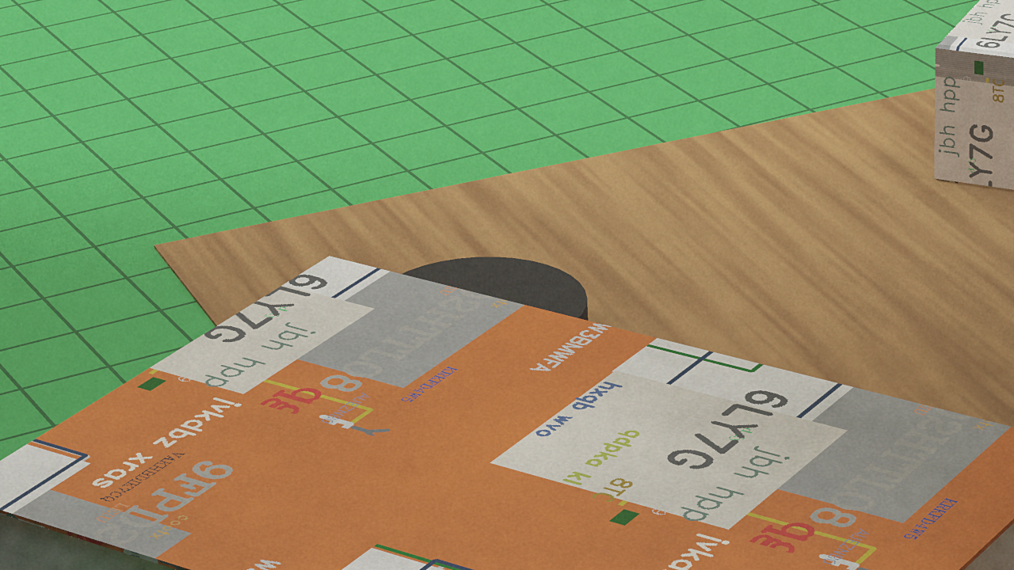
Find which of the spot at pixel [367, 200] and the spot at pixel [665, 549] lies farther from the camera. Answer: spot at pixel [367, 200]
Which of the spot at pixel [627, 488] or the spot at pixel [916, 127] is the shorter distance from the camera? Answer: spot at pixel [627, 488]
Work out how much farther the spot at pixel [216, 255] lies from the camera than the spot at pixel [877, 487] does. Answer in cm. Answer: 19.4
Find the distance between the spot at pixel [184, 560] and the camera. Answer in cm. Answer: 68.0
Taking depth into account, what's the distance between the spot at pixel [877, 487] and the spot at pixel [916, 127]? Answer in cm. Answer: 26.2
